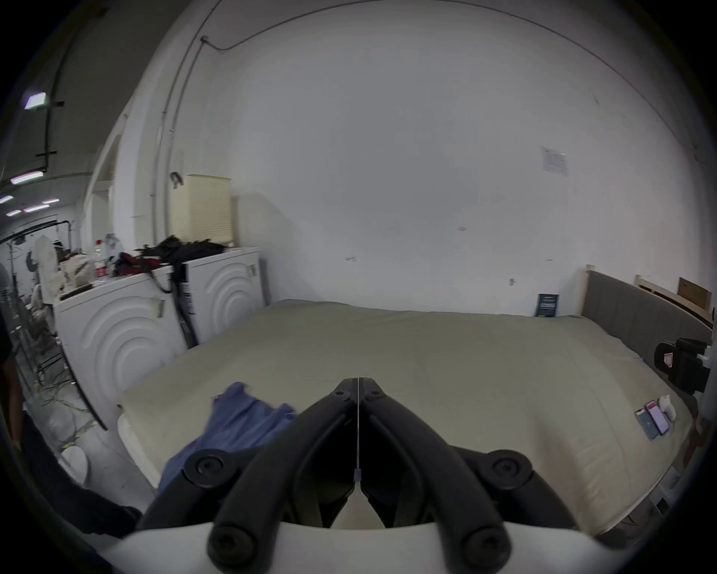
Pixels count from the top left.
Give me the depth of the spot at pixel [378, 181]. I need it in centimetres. 110.4 cm
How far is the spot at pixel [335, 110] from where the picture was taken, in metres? 1.035 m
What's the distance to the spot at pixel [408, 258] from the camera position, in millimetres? 1173 mm
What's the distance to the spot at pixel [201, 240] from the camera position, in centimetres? 103.6 cm
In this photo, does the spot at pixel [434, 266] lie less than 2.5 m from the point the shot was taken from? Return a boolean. true
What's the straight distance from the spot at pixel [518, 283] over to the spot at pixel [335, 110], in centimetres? 155.4 cm
